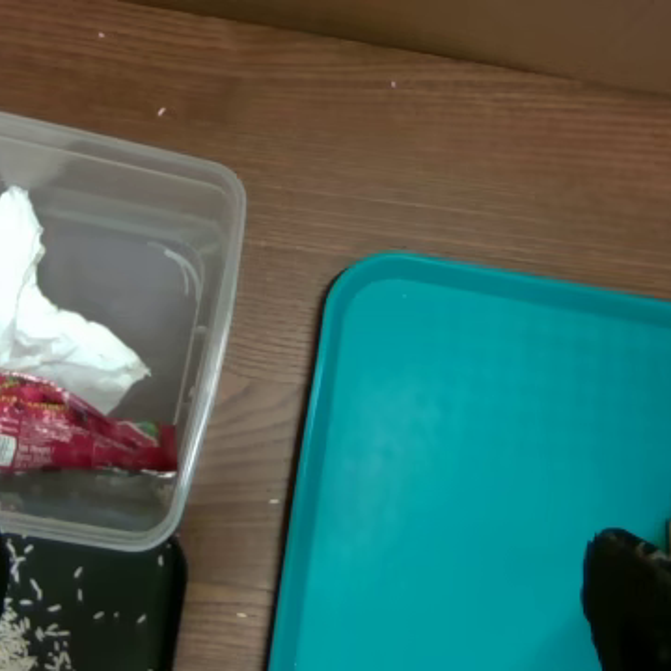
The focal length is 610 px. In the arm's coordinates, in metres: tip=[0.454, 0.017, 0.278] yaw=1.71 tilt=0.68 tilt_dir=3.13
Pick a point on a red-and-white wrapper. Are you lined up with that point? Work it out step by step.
Red-and-white wrapper: pixel (12, 425)
Where the gripper would land if lowered vertically: (236, 489)
Offset right in the image: about -0.124 m
Offset up in the image: about 0.033 m
Image right, in the arm's axes = (cos(yaw), sin(yaw)) = (cos(1.71), sin(1.71)) = (-0.139, 0.990)
Image up, in the arm's axes = (-sin(yaw), cos(yaw)) = (-0.990, -0.139)
Move = offset right * image right + offset up * image up = -0.124 * (-0.139, 0.990) + 0.033 * (-0.990, -0.139) = (-0.015, -0.127) m
New position = tip + move = (0.454, 0.017) + (-0.015, -0.127) = (0.439, -0.110) m
Distance to move = sqrt((-0.015)^2 + (-0.127)^2) = 0.128 m
Lined up (within 0.02 m)? 0.128 >= 0.02, so no
